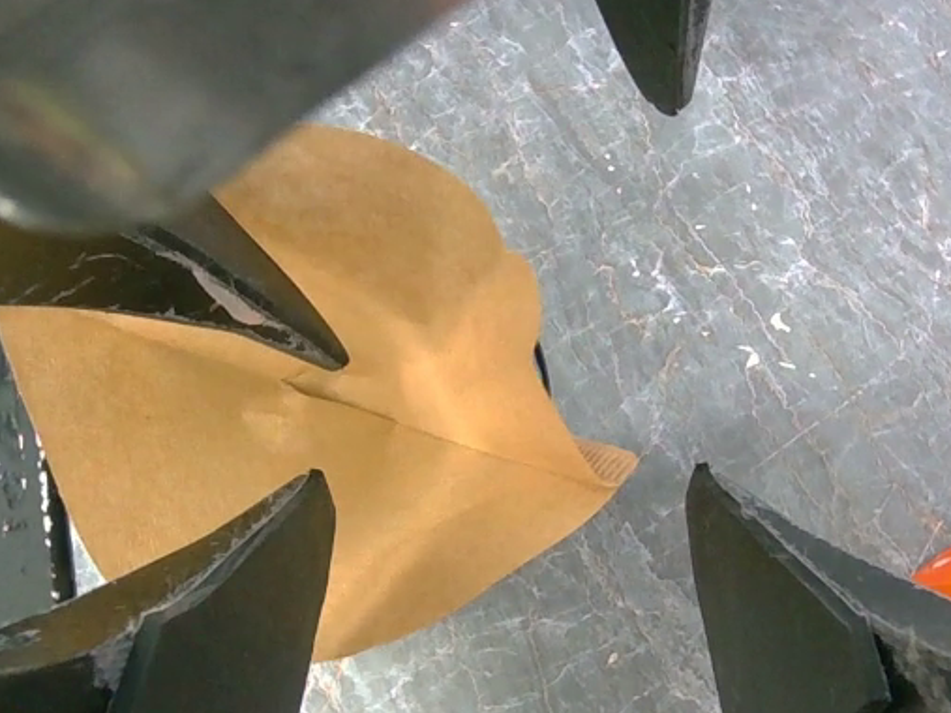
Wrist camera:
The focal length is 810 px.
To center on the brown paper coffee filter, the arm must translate left.
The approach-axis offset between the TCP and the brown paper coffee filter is 4.5 centimeters.
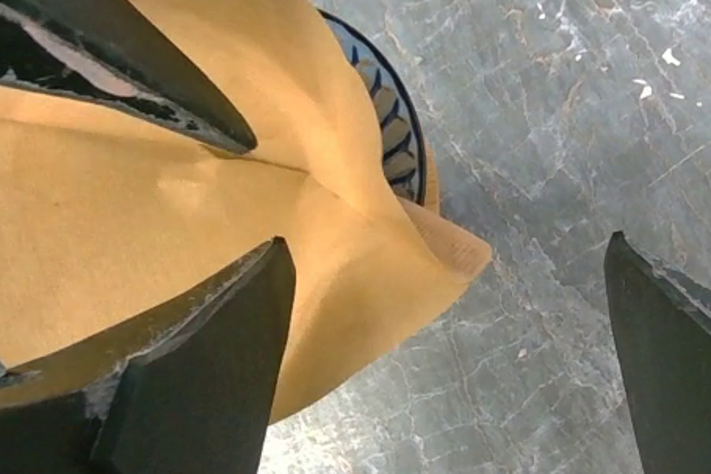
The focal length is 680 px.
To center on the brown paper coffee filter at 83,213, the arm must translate left.
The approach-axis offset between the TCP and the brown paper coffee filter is 0.8 centimeters.
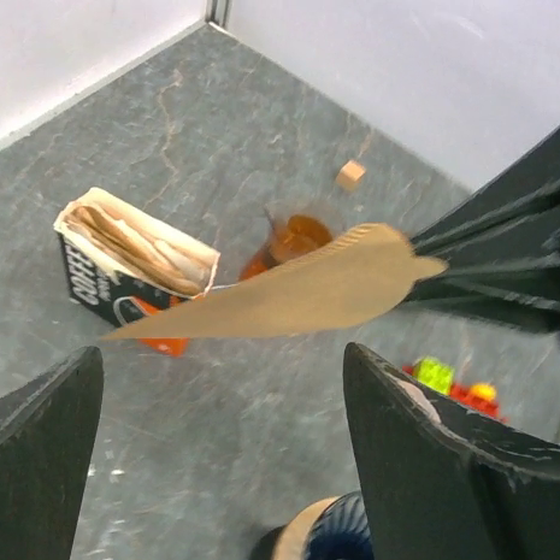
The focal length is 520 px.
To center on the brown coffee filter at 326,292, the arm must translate right.
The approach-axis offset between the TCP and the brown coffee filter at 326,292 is 3.1 centimeters.
